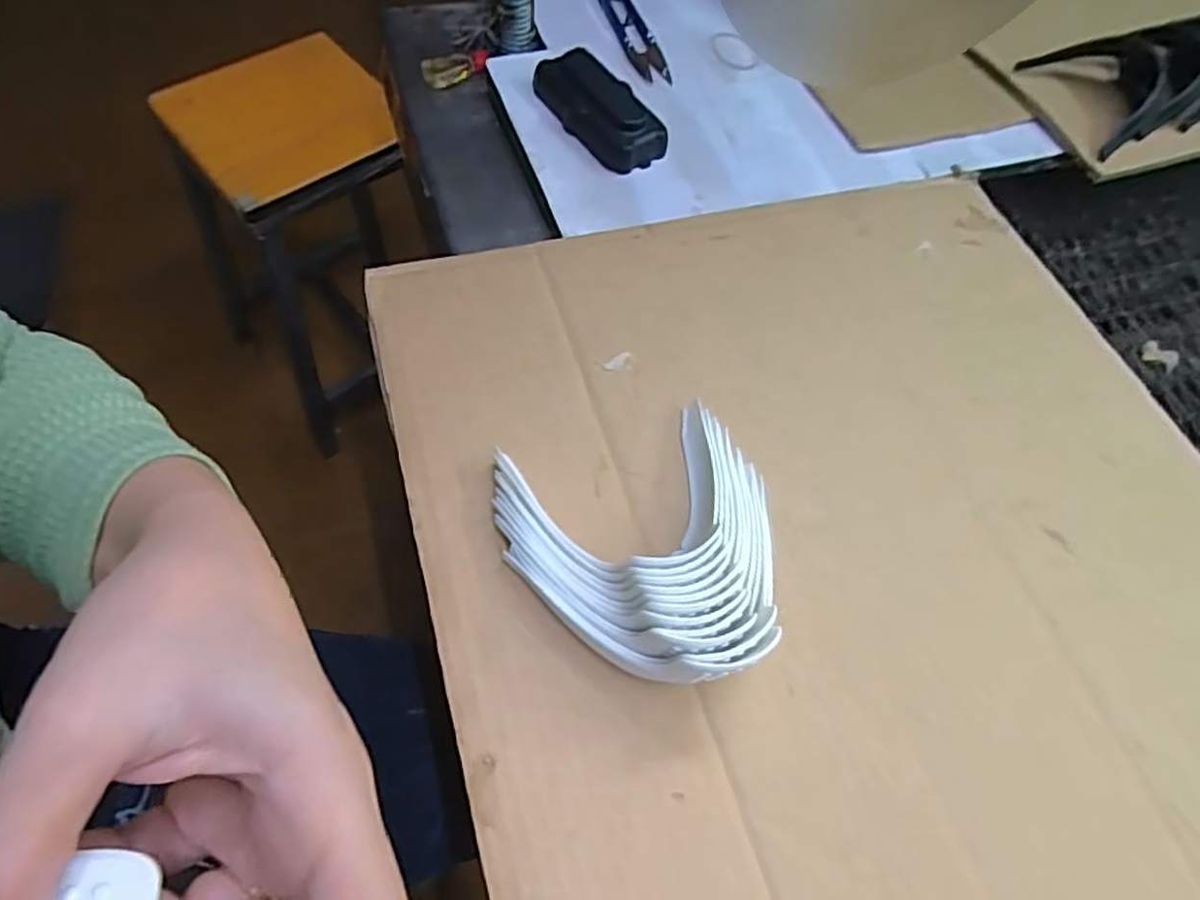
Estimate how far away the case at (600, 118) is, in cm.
50.5
